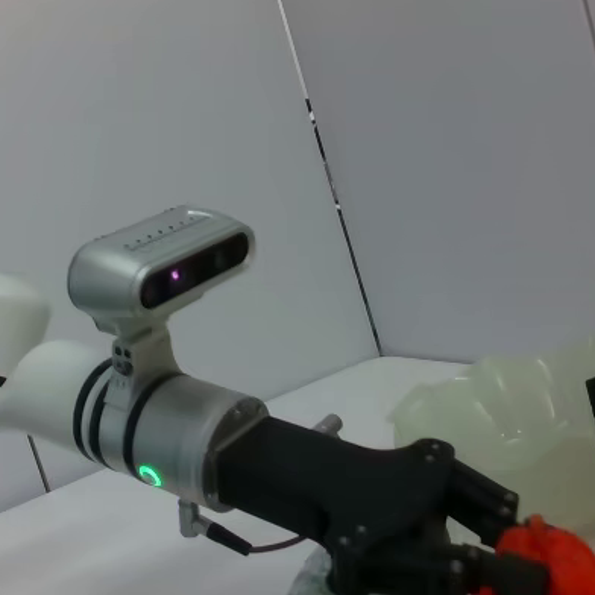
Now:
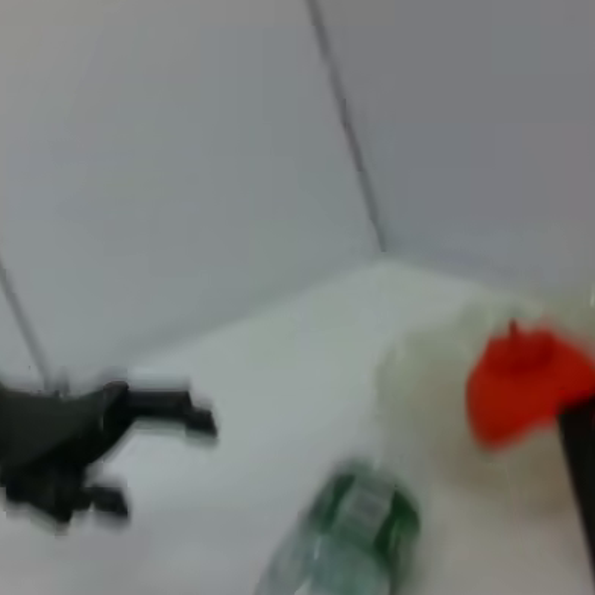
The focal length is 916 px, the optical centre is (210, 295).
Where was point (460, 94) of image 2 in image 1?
[453, 181]
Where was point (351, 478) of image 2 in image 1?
hidden
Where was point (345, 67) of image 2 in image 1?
[339, 172]
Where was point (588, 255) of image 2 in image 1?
[587, 322]
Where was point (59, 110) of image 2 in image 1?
[68, 200]
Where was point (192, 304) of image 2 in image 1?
hidden
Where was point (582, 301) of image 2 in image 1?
[587, 352]
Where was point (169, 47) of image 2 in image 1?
[173, 148]
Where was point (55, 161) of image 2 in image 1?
[61, 249]
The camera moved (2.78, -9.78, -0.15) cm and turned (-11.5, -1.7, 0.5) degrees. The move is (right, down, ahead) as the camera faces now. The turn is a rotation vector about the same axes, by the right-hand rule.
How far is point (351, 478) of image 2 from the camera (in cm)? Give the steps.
Match in image 1: hidden, so can't triangulate
Depth by eye ≈ 49.4 cm
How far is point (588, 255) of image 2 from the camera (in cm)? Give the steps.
Match in image 1: (587, 322)
Lens distortion: small
With the camera's turn undone = (587, 322) rotated by (11.5, 1.7, -0.5) degrees = (625, 132)
Parallax in y = 132 - 255 = -123 px
Pixels from centre = 132 - 295 = -163 px
Depth = (focal length * move down - pixels from centre * move ahead) / parallax = (916 * (-9.78) - (-163) * (-0.15)) / (-123) = (-8958.48 - 24.45) / (-123) = -8982.93 / (-123) = 73.0 cm
